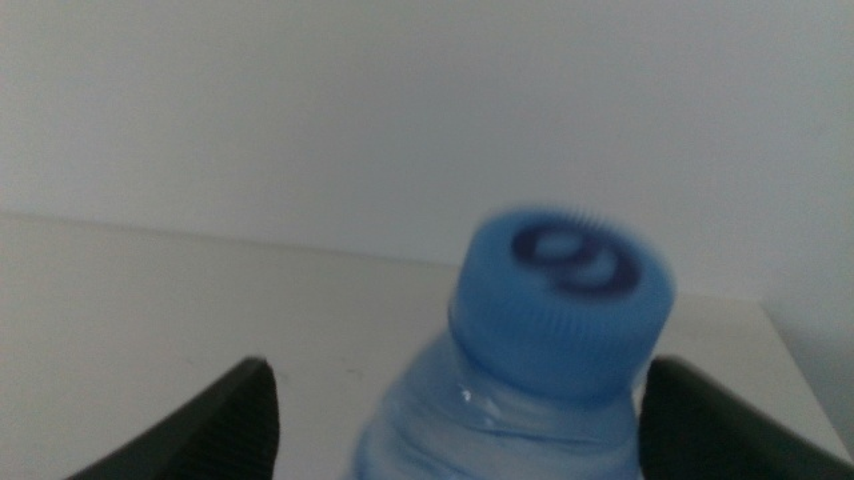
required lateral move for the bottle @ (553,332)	right
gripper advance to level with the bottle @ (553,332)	17.6cm
